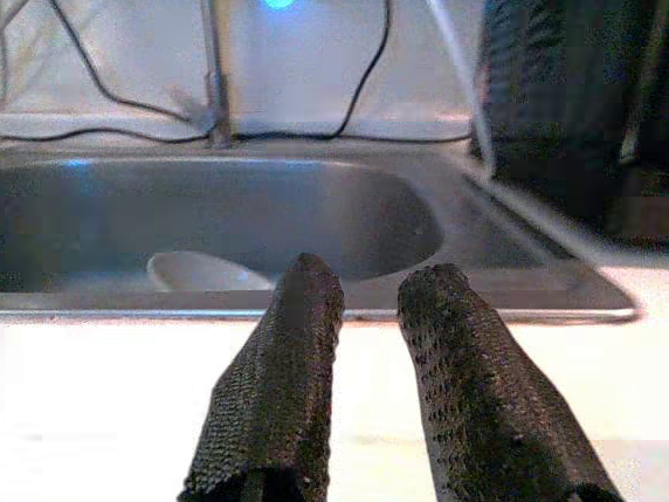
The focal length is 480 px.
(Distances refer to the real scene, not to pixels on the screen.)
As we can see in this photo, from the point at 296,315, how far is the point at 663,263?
27.3 centimetres

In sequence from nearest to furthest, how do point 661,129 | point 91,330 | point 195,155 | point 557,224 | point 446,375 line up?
point 446,375, point 91,330, point 661,129, point 557,224, point 195,155

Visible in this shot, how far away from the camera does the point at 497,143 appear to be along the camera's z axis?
17.48 inches

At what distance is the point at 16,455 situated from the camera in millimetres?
132

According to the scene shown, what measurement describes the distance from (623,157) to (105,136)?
2.008 feet

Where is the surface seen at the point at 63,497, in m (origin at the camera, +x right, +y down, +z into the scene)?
(-0.074, 0.067, 0.128)

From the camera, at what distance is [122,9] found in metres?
0.582

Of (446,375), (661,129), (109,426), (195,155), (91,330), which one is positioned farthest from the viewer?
(195,155)

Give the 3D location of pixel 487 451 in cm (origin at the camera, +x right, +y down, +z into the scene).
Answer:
(2.0, 2.7, 6.2)

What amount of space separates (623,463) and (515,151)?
1.053 feet

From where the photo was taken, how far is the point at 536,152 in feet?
1.208

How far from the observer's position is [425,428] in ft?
0.280

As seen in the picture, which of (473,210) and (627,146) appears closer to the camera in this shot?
(627,146)

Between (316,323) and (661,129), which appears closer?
(316,323)

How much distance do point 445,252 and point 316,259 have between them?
205 mm

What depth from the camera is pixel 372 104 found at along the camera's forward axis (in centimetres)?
62.4

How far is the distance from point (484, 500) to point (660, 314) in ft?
0.655

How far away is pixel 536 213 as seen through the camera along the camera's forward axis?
0.353 m

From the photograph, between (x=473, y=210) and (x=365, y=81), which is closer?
(x=473, y=210)

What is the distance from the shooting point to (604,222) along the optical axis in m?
0.276

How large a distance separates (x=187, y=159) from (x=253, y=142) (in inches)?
3.85

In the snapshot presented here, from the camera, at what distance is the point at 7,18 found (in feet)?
1.860

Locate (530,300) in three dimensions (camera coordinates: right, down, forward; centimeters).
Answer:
(9.1, 2.3, 21.6)
